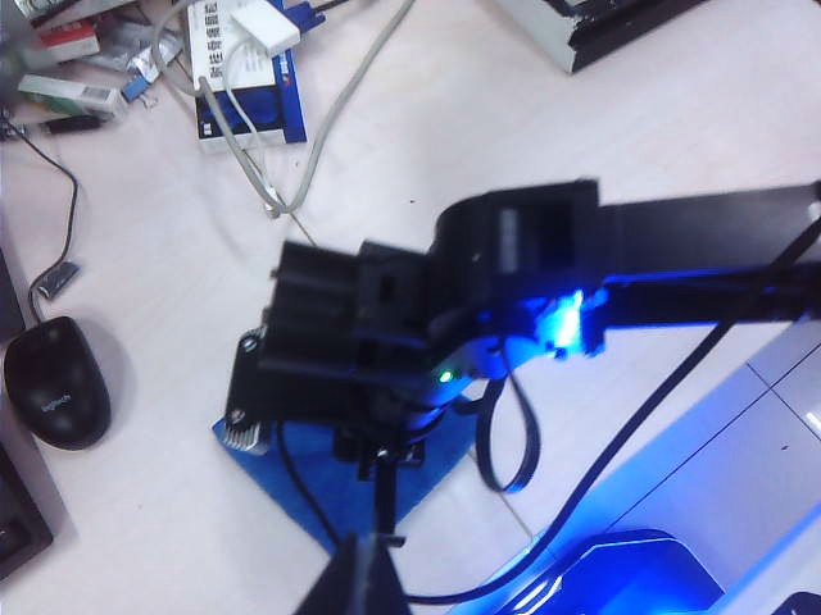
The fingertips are 36.3 cm off the table.
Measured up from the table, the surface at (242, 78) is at 2.3 cm.
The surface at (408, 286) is 23.5 cm above the table.
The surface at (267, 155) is 0.0 cm above the table.
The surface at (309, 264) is 23.8 cm above the table.
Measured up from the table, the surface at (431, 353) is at 22.5 cm.
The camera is 46.5 cm above the table.
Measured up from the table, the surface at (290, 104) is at 2.2 cm.
